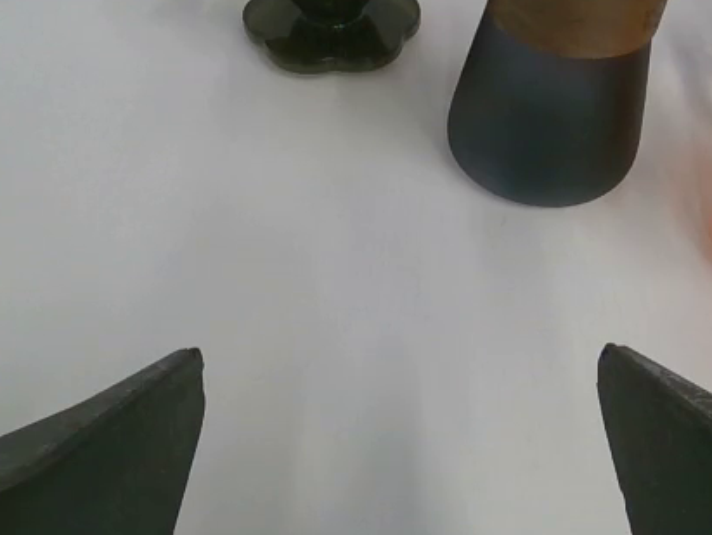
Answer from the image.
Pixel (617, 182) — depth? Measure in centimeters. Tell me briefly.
Pixel (617, 182) lies at roughly 30.3cm from the camera.

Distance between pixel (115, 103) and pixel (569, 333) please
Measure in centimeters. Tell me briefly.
Measured point to point, pixel (115, 103) and pixel (569, 333) are 25.0cm apart.

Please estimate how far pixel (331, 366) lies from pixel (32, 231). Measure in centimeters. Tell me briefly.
The distance of pixel (331, 366) from pixel (32, 231) is about 14.8cm.

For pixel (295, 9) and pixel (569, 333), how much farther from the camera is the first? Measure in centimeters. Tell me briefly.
The difference in camera distance, pixel (295, 9) minus pixel (569, 333), is 11.5cm.

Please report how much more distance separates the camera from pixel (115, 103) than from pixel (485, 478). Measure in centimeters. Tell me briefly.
Seen from the camera, pixel (115, 103) lies further off than pixel (485, 478) by about 13.0cm.

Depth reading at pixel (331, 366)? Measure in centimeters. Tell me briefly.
The camera sees pixel (331, 366) at a depth of 25.3cm.

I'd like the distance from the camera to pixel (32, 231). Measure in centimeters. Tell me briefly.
The estimated depth of pixel (32, 231) from the camera is 30.1cm.

